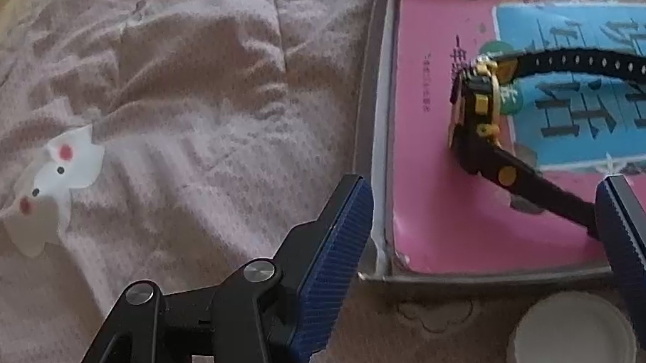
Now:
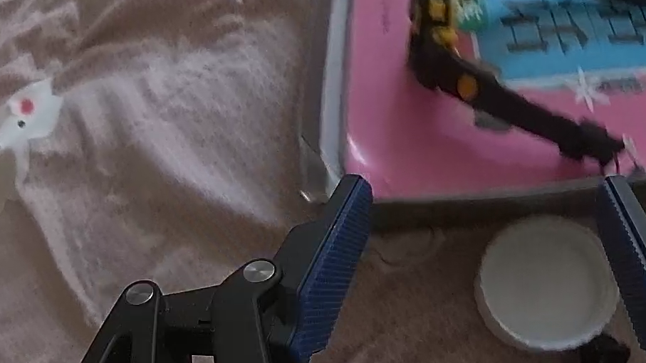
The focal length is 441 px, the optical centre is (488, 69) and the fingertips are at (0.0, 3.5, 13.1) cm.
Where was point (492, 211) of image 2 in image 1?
[525, 286]
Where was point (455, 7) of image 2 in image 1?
[497, 99]
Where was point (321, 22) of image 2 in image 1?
[368, 104]
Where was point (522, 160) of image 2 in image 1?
[553, 240]
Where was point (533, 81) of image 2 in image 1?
[565, 165]
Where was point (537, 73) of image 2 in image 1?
[569, 159]
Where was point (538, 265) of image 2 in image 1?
[564, 334]
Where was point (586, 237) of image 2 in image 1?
[607, 309]
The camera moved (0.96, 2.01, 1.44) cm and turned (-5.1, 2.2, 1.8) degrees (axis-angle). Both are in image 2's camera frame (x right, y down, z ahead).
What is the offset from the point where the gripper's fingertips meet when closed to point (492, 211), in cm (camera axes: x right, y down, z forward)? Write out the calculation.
Same point in image 1: (525, 286)
Lens distortion: too large to triangulate
Estimated depth ≈ 14.0 cm
Right of the camera ≈ 0.1 cm
Down from the camera ≈ 4.7 cm
Offset = (right, down, depth) - fingertips = (0.1, 4.7, 14.0) - (0.0, 3.5, 13.1) = (0.1, 1.2, 0.9) cm
Between the fingers? maybe
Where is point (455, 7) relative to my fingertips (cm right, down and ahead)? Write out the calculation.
Same point in image 1: (497, 99)
Lens distortion: small
Without the rotation = (497, 99) rotated by (5.1, -2.2, -1.8) degrees = (480, 60)
Shift in y = 60 - 7 = 53 px
Pixels from centre = 60 - 69 = -9 px
Depth = (focal length · move down - pixels from centre · move ahead) / shift = (441 · 2.01 - (-9) · 1.44) / 53 = (886.41 - (-12.96)) / 53 = 899.37 / 53 = 17.0 cm
Right of the camera = (x - centre x) · depth / focal length = (455 - 488) · 17.0 / 441 = -1.3 cm
Down from the camera = (y - centre y) · depth / focal length = (7 - 69) · 17.0 / 441 = -2.4 cm
Offset = (right, down, depth) - fingertips = (-1.3, -2.4, 17.0) - (0.0, 3.5, 13.1) = (-1.3, -5.9, 3.9) cm
Between the fingers? no
